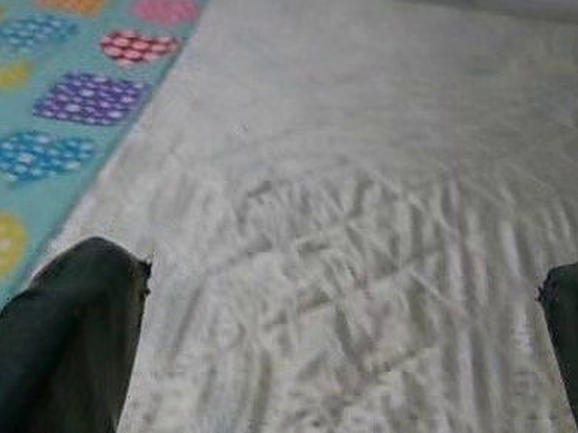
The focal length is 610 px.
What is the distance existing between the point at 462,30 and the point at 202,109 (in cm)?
58.8

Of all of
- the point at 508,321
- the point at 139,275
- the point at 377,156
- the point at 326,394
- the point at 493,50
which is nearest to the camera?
the point at 139,275

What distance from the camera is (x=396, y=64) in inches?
40.93

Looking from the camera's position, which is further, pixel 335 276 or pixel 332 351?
pixel 335 276

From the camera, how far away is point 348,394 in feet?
1.70

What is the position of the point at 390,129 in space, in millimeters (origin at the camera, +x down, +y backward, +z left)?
(-123, -871, -144)

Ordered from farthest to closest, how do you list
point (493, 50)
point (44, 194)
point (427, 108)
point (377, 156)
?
point (493, 50) → point (427, 108) → point (377, 156) → point (44, 194)

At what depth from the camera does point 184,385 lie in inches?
20.18

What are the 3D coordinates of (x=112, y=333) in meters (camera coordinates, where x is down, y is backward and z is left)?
(0.016, -0.085, 0.025)

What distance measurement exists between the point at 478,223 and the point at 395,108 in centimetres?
27.2

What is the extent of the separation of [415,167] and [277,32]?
1.448 feet

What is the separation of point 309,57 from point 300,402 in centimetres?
67.2

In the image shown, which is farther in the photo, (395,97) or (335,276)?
(395,97)

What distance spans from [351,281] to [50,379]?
57.0 cm

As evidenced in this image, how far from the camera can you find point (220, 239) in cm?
66.2

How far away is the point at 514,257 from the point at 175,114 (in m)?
0.48

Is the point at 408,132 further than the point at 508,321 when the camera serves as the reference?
Yes

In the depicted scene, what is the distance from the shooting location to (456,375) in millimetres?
542

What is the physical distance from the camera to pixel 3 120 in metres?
0.81

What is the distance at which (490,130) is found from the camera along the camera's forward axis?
35.26 inches

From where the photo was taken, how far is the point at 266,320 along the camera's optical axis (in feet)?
1.89

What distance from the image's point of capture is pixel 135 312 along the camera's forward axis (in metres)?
0.10

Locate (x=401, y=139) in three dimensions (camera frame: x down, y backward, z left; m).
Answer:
(-0.106, -0.851, -0.155)
